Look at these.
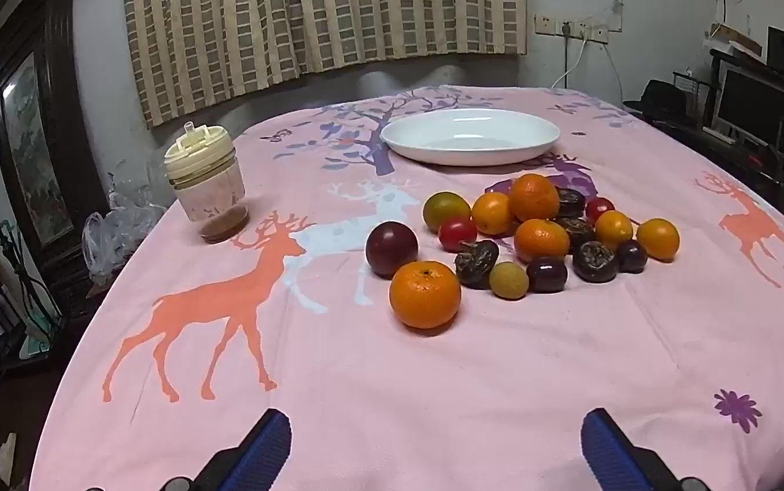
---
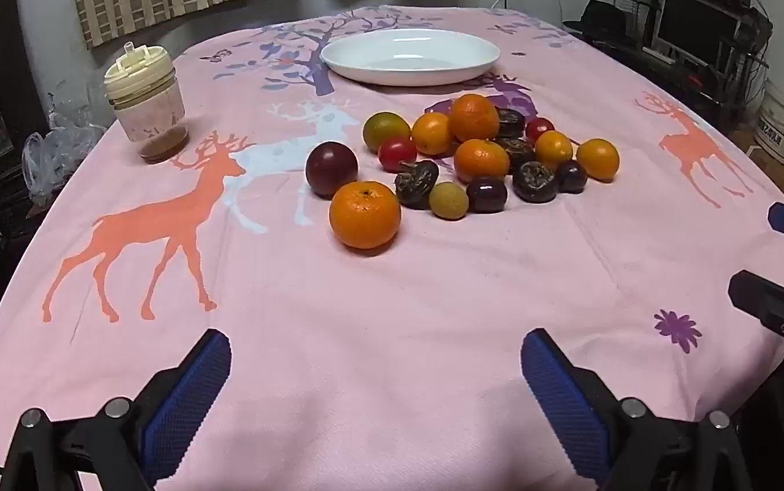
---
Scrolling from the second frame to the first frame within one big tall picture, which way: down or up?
Up
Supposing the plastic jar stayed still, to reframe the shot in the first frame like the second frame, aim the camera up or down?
Down
